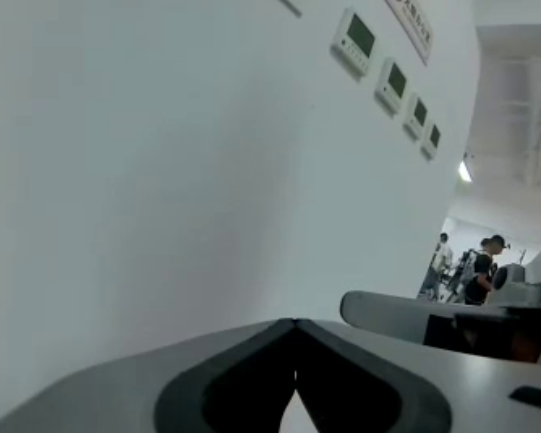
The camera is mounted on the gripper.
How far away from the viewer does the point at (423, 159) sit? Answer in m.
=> Its depth is about 0.588 m.
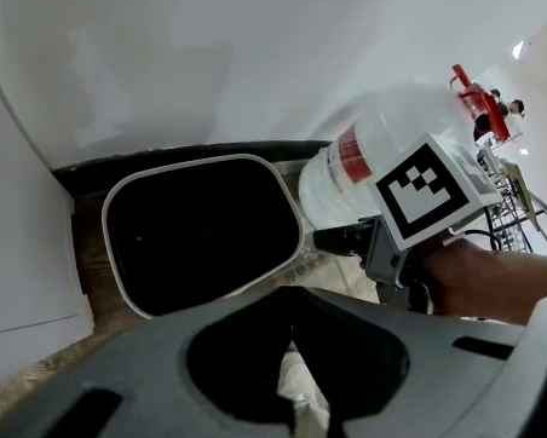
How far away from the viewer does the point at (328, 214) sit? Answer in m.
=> Its depth is about 0.484 m.
